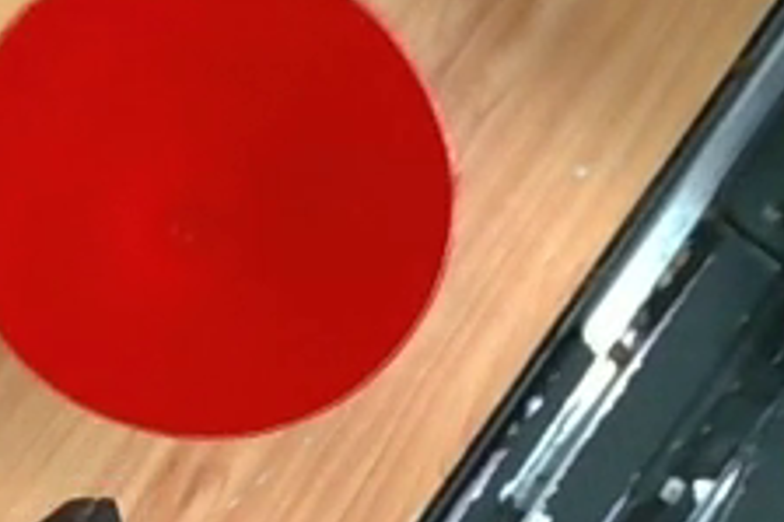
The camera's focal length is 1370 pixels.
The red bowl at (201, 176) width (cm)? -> 8.1cm.
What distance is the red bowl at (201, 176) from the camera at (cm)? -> 22.6cm.
